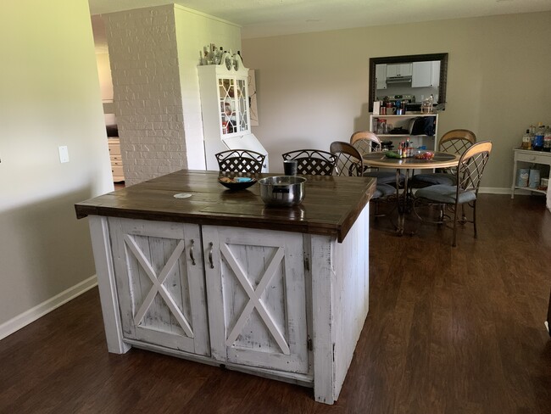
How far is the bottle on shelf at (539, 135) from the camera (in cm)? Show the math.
Opposite edges: (540, 123), (537, 150)
True span ≈ 33.3 cm
Span in pixels = √((540 - 537)² + (150 - 123)²) = 27 px
Focal length ≈ 420 px
Distance = focal length · true span / span in pixels = 420 · 33.3 / 27 = 518.0 cm
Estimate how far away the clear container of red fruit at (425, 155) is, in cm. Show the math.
Opposite edges: (413, 154), (434, 156)
True span ≈ 20.6 cm
Span in pixels = √((434 - 413)² + (156 - 154)²) = 21 px
Distance = focal length · true span / span in pixels = 420 · 20.6 / 21 = 412.0 cm
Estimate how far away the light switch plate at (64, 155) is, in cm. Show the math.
Opposite edges: (62, 145), (64, 163)
True span ≈ 12.2 cm
Span in pixels = √((64 - 62)² + (163 - 145)²) = 18 px
Distance = focal length · true span / span in pixels = 420 · 12.2 / 18 = 284.7 cm
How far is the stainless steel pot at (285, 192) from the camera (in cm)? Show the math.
Opposite edges: (259, 191), (304, 191)
True span ≈ 21.0 cm
Span in pixels = 304 - 259 = 45 px
Distance = focal length · true span / span in pixels = 420 · 21.0 / 45 = 196.0 cm
